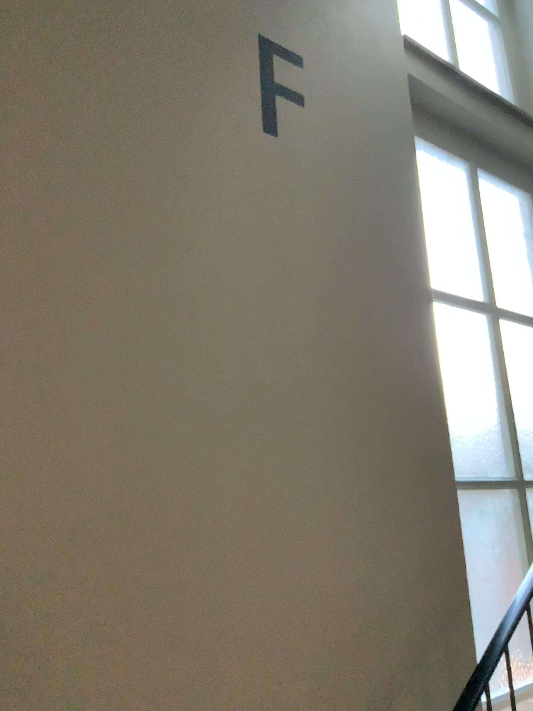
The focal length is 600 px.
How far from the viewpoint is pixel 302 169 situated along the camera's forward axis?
2.11 metres

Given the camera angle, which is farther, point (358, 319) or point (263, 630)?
point (358, 319)

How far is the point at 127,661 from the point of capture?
134 centimetres

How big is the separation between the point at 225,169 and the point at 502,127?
2154mm

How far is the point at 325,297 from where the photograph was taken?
201cm

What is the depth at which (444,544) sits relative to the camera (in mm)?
2096

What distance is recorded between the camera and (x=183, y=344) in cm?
163

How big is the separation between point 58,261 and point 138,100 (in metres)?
0.59

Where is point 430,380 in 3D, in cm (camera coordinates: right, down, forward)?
(62, 12, 226)

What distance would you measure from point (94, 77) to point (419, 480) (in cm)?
164

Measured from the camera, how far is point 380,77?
2.55 metres

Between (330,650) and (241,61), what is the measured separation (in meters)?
1.89

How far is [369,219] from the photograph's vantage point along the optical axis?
2268mm

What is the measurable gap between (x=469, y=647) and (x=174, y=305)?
5.06 feet

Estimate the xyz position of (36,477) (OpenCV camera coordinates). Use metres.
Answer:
(-0.50, 0.29, 1.32)

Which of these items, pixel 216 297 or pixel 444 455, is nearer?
pixel 216 297

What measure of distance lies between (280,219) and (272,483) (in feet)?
2.81

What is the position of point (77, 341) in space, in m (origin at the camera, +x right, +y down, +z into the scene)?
(-0.45, -0.02, 1.45)

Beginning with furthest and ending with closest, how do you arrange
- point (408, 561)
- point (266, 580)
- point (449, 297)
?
point (449, 297), point (408, 561), point (266, 580)

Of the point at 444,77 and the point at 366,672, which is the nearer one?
the point at 366,672

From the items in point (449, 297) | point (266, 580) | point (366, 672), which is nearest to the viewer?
point (266, 580)

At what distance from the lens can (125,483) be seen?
1438 mm

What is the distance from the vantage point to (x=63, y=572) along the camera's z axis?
1303mm
